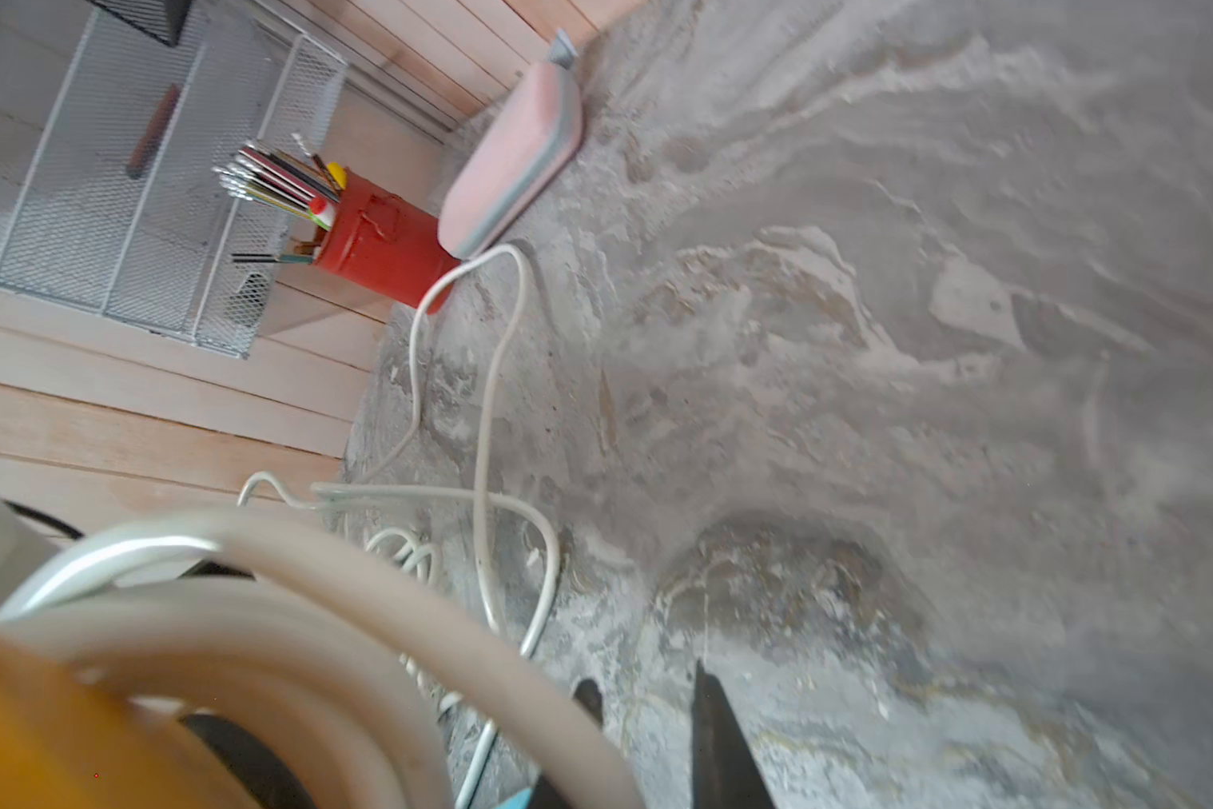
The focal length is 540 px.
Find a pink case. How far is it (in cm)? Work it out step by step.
Pixel: (531, 139)
Edges: (456, 257), (572, 77)
Size in the image = √((572 - 456)² + (257 - 77)²) = 214 px
True size ≈ 17.3 cm
Depth = focal length × true size / size in the image = 540 × 17.3 / 214 = 43.7 cm
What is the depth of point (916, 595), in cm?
16.7
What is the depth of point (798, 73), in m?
0.266
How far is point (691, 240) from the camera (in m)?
0.294
